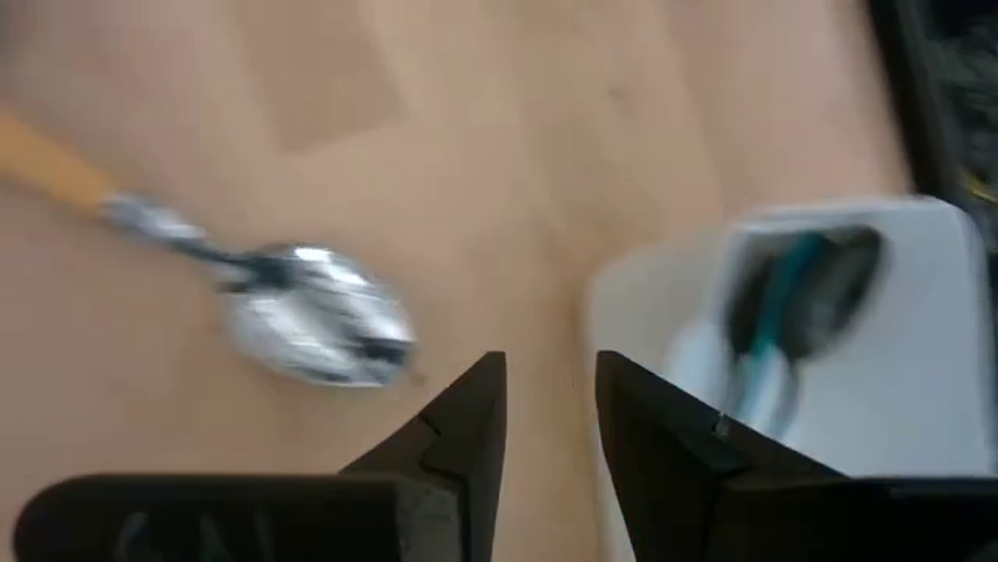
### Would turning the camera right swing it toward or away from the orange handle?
away from

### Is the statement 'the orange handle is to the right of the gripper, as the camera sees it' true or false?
false

